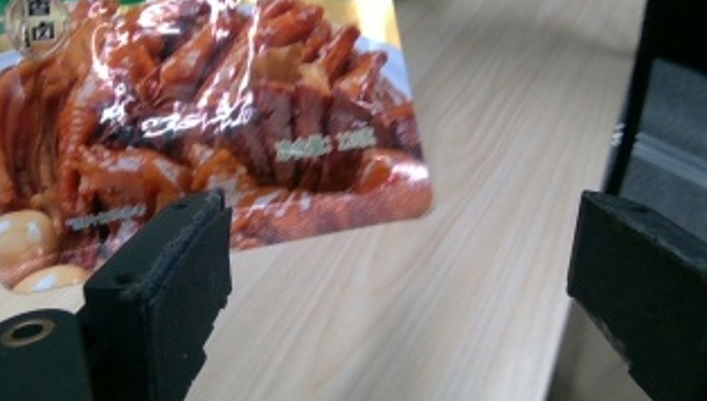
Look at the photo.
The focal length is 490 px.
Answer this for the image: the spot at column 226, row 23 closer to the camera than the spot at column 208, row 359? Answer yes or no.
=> No
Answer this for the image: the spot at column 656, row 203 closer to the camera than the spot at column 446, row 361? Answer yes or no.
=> No
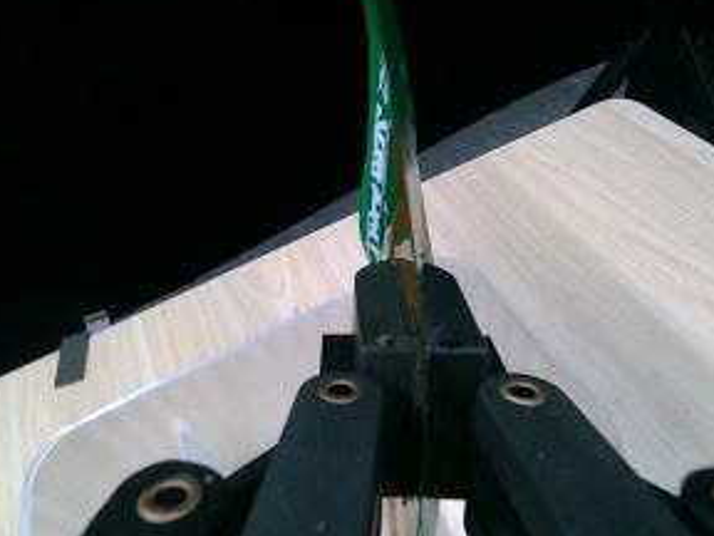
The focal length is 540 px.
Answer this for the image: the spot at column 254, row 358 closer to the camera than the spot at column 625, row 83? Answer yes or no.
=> Yes
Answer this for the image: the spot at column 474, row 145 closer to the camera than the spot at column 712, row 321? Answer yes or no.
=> No
